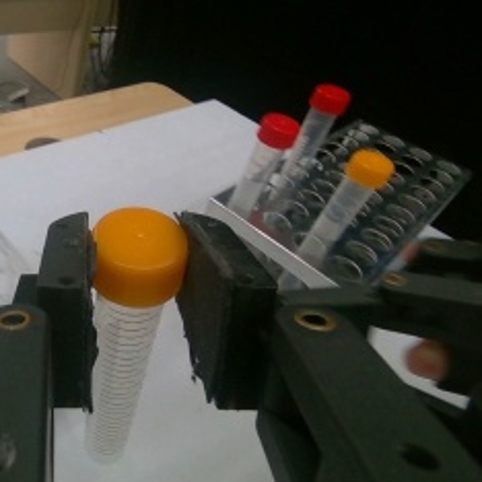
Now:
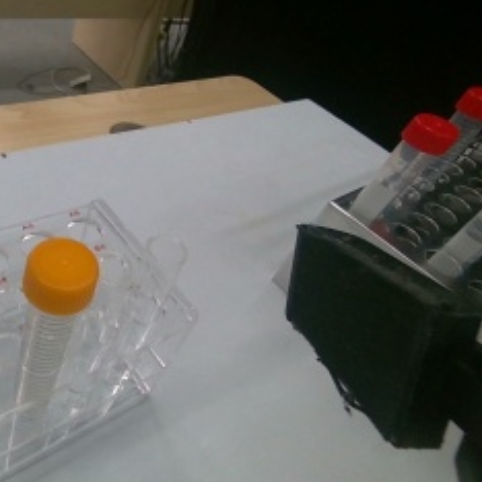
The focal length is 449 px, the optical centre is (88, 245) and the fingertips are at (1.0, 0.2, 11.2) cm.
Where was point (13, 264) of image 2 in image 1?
out of view
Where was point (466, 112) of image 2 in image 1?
[318, 108]
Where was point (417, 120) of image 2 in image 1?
[265, 120]
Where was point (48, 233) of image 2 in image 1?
out of view
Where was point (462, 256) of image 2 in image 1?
[324, 236]
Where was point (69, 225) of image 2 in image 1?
out of view
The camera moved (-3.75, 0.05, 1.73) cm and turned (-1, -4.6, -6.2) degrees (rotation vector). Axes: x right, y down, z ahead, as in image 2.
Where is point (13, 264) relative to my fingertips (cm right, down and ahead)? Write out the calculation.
In image 1: out of view, so can't triangulate
Depth by eye ≈ 18.9 cm
Right of the camera = (x − centre x) × depth / focal length = (13 − 88) × 18.9 / 449 = -3.2 cm
Down from the camera = (y − centre y) × depth / focal length = (264 − 245) × 18.9 / 449 = 0.8 cm
Offset = (right, down, depth) − fingertips = (-3.2, 0.8, 18.9) − (1.0, 0.2, 11.2) = (-4.2, 0.6, 7.7) cm
Would the fingertips close on that exact spot? no
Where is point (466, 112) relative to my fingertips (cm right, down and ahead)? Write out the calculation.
In image 1: (318, 108)
Lens distortion: small
With the camera's turn undone = (318, 108) rotated by (1, 4.6, 6.2) degrees = (382, 122)
Disparity in x = 382 − 466 = -84 px
Pixels from centre = 382 − 88 = 294 px
Depth = (focal length × move right − pixels from centre × move ahead) / disparity = (449 × (-3.75) − 294 × 1.73) / (-84) = (-1683.75 − 508.62) / (-84) = -2192.37 / (-84) = 26.1 cm
Right of the camera ≈ 22.3 cm
Down from the camera ≈ -7.8 cm
Offset = (right, down, depth) − fingertips = (22.3, -7.8, 26.1) − (1.0, 0.2, 11.2) = (21.3, -8.0, 14.9) cm
Would the fingertips close on that exact spot? no
